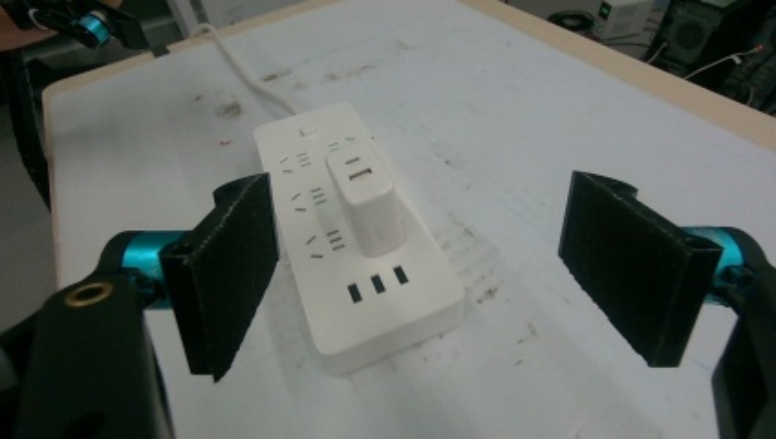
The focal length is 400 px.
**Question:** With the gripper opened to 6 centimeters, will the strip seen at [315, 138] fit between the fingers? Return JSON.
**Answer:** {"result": false}

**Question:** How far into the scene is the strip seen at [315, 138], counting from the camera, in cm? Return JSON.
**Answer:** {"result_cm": 31.8}

